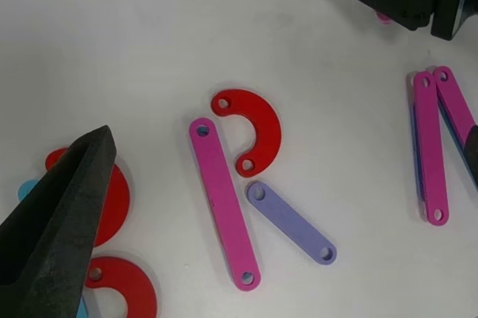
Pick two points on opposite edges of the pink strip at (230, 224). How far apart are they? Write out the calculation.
True size: about 13.2 cm
Edge pixels: (199, 118), (249, 290)
Size in the image = sqrt((249 - 199)^2 + (290 - 118)^2) = 179 px
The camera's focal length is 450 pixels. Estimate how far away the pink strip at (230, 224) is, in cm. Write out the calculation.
Depth = focal length * true size / size in the image = 450 * 13.2 / 179 = 33.2 cm
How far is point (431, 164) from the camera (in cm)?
37.5
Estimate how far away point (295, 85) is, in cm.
36.6
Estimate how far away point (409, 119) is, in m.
0.388
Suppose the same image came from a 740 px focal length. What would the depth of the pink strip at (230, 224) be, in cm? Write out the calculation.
Depth = focal length * true size / size in the image = 740 * 13.2 / 179 = 54.6 cm
